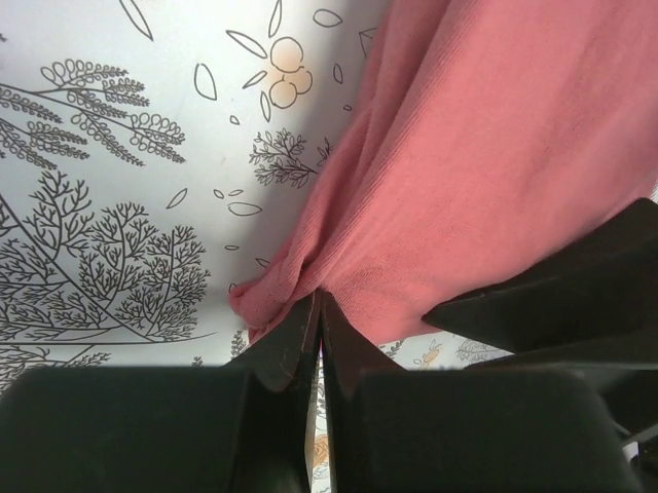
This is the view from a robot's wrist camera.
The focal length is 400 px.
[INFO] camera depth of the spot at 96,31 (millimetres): 81
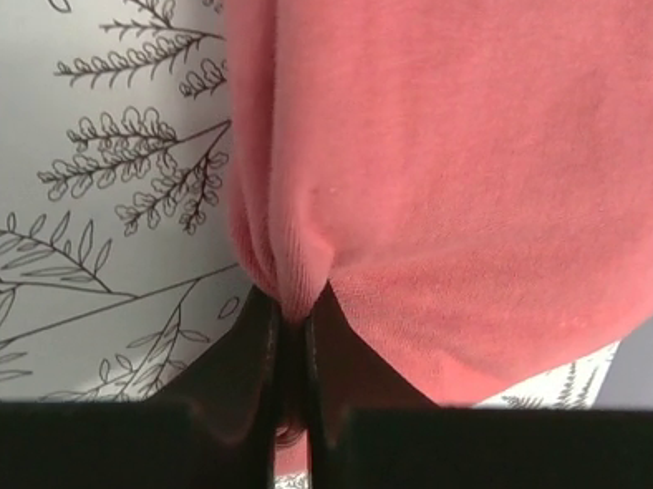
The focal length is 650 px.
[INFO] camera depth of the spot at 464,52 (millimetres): 119
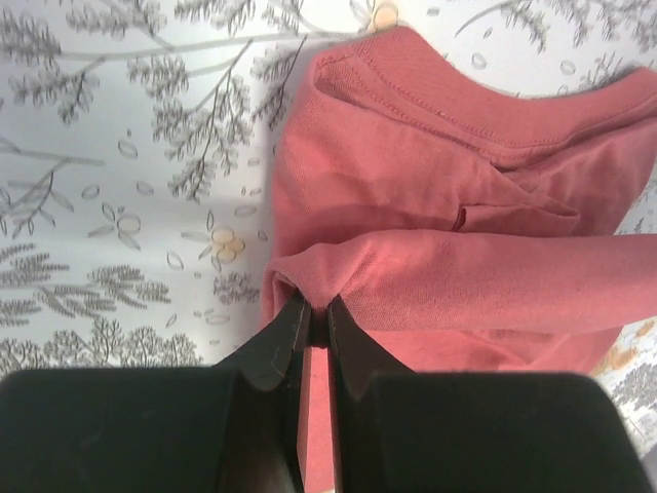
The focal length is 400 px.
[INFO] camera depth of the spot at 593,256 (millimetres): 176
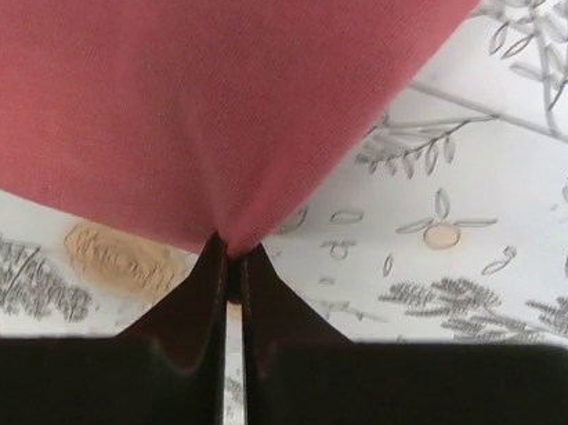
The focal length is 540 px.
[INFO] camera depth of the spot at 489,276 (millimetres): 158
